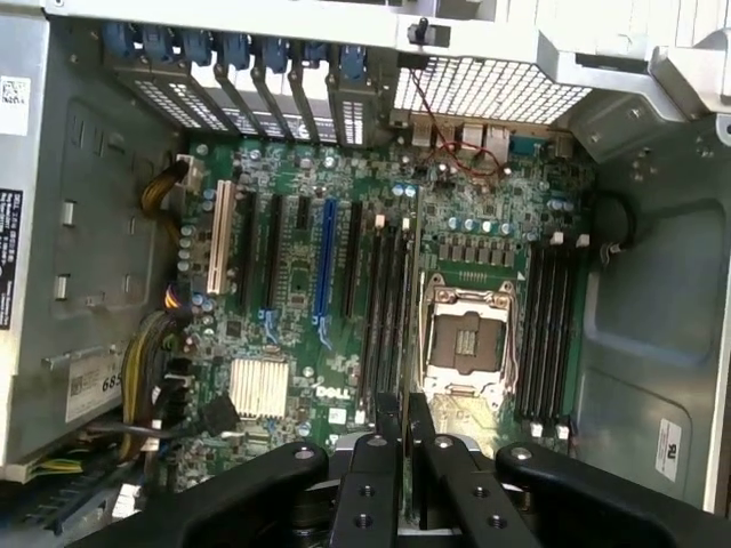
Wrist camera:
what depth is pixel (x=42, y=435) at
Use cm.
Answer:
23.0
How far is pixel (x=439, y=336) from pixel (x=571, y=522)? Use cm.
Answer:
25.9
Tell me the distance between pixel (x=493, y=148) and pixel (x=695, y=143). Use cm.
Answer:
12.3
Is pixel (x=439, y=336) or is pixel (x=203, y=21) the farther one from the camera?
Answer:
pixel (x=439, y=336)
Give me the range from the camera to pixel (x=695, y=143). Use cm.
Answer:
22.8
